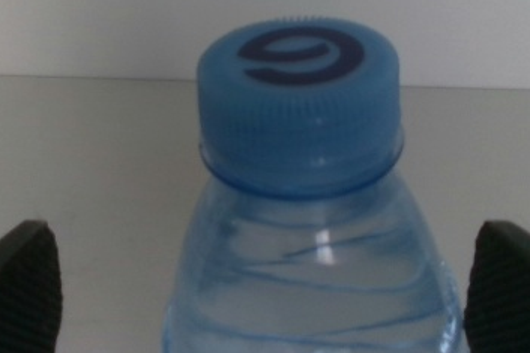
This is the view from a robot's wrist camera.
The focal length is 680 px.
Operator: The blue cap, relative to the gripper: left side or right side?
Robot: Right.
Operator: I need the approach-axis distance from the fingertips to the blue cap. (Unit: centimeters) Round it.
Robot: 28cm.
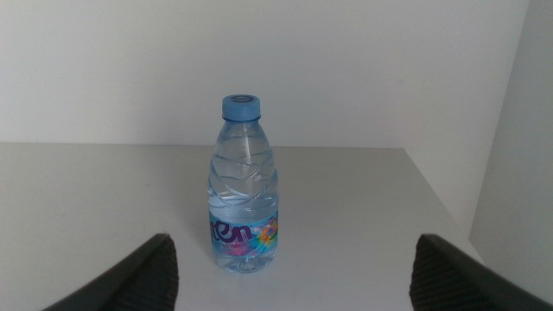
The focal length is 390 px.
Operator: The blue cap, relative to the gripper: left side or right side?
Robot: Left.
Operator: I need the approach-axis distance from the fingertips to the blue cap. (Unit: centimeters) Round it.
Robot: 21cm.
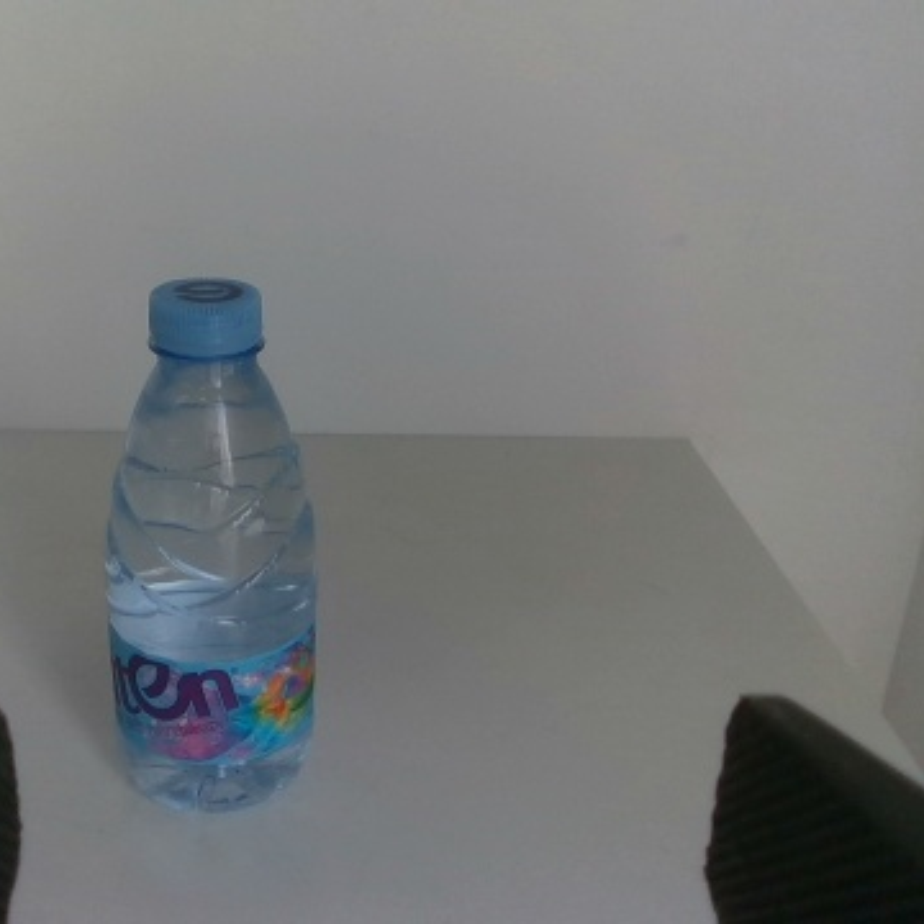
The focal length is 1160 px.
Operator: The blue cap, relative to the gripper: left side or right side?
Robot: Left.
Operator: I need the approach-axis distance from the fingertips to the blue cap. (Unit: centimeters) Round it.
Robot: 21cm.
